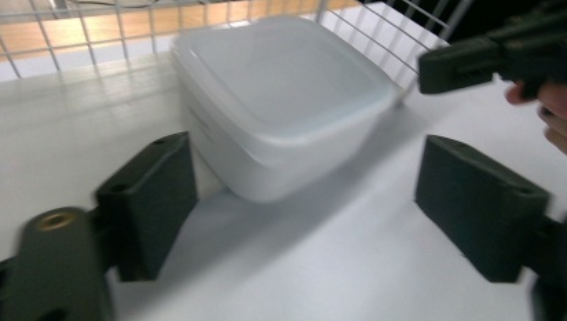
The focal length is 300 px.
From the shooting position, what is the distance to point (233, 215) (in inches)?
7.91

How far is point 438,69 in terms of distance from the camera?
0.570ft

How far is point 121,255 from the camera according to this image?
74 mm

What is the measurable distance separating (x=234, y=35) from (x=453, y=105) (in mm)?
298

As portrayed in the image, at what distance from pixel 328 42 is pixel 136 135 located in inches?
5.98

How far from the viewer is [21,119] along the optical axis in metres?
0.195

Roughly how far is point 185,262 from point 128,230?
113mm

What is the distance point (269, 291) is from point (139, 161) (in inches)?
4.88

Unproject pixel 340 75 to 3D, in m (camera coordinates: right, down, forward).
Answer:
(0.038, -0.057, 0.200)

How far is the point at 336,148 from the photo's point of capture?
191 millimetres

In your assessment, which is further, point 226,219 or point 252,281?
point 226,219

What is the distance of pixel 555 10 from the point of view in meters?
0.179

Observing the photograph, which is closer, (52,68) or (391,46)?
(52,68)

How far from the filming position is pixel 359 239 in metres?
0.212

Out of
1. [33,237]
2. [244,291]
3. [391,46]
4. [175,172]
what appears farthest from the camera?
[391,46]

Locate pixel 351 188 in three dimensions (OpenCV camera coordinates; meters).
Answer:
(0.055, 0.022, 0.241)

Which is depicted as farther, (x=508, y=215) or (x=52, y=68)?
(x=52, y=68)

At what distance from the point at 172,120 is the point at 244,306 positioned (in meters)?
0.139

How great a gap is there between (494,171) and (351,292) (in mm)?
136

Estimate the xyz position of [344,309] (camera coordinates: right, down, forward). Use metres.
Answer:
(0.037, 0.089, 0.178)

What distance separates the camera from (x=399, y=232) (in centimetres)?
22.3

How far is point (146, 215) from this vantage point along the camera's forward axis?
2.93 inches

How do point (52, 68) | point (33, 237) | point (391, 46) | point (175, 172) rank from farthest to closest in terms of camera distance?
point (391, 46) → point (52, 68) → point (175, 172) → point (33, 237)
